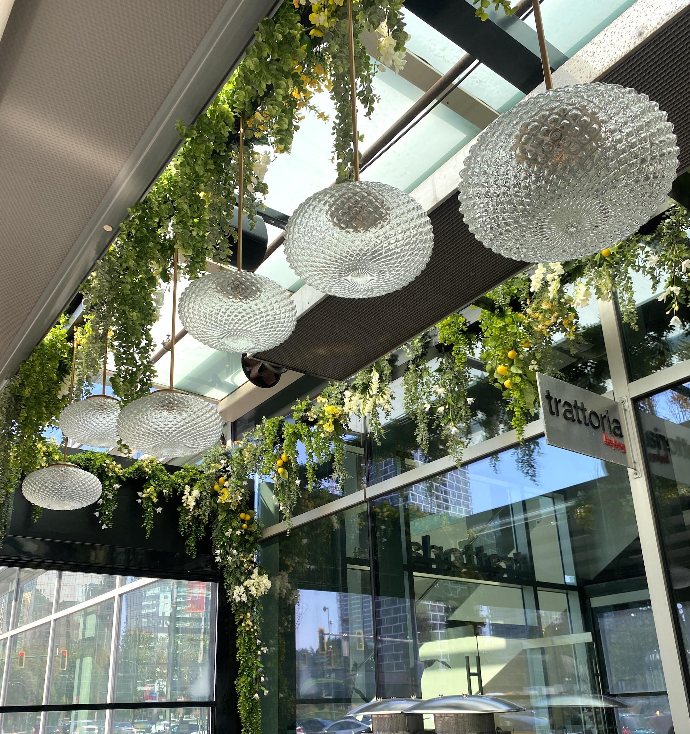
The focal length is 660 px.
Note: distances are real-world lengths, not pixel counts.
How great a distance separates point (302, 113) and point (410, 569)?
330cm

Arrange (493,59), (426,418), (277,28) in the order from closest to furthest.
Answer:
(277,28) → (493,59) → (426,418)

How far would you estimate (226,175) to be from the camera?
2555 mm

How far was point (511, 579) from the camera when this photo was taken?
13.8 ft

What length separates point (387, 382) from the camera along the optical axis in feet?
17.0

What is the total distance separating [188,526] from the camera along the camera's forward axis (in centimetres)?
702

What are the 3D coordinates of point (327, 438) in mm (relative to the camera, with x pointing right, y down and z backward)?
(-150, 616, -5707)

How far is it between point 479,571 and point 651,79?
10.3 ft

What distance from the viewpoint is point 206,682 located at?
6.72 meters

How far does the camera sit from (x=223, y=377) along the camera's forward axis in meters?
7.11

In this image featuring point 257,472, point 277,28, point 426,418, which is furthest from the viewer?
point 257,472

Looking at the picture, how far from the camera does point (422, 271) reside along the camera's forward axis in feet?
11.3

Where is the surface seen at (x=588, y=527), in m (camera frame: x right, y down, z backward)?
(1.42, 0.94, -3.87)

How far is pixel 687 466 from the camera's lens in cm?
351

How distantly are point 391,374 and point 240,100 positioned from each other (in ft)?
11.7

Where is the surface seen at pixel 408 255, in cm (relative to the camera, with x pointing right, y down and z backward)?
(17, -31, -182)

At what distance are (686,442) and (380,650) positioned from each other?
280cm

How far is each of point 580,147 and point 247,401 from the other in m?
6.23

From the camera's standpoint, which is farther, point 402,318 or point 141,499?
point 141,499

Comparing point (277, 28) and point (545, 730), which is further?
point (545, 730)

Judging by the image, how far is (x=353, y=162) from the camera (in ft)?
6.70

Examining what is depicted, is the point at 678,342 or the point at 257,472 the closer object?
the point at 678,342

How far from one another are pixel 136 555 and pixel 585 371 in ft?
16.0
